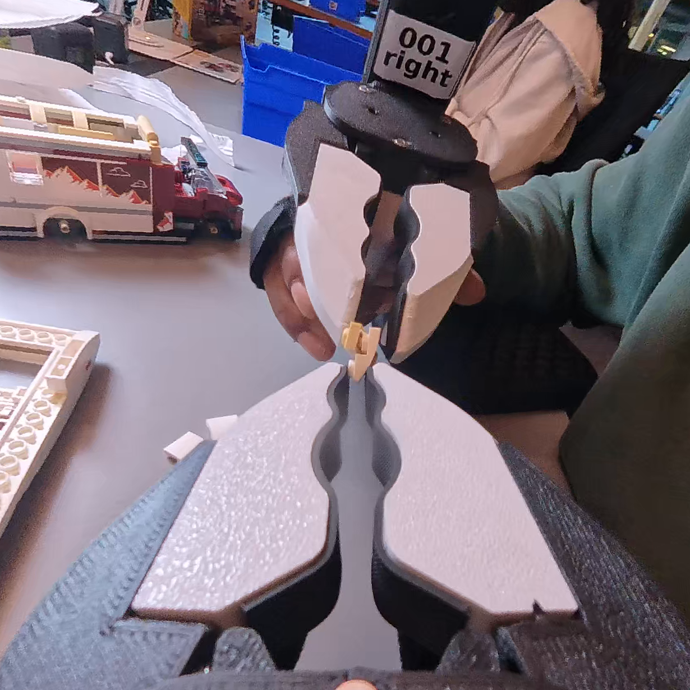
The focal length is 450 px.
1. Please report the distance between the lens and the spot at pixel (656, 488).
20.7 centimeters
2. In terms of distance to the camera, which is greater: the spot at pixel (26, 225) or the spot at pixel (188, 520)?
the spot at pixel (26, 225)
3. Please tell me the depth of the spot at pixel (252, 111) as seen from the camera.
70.6 centimeters
4. What's the depth of the spot at pixel (410, 502) in this frame?
7.8 centimeters
5. dist the spot at pixel (520, 521) to the spot at pixel (26, 225)?
35.9 centimeters
6. Distance of the spot at pixel (656, 488) relative to the spot at pixel (188, 520)?
22.6 centimeters
7. i need the depth for the spot at pixel (393, 245)
22.1 centimeters
8. The spot at pixel (252, 111) and the spot at pixel (393, 245): distance?
58.2 centimeters
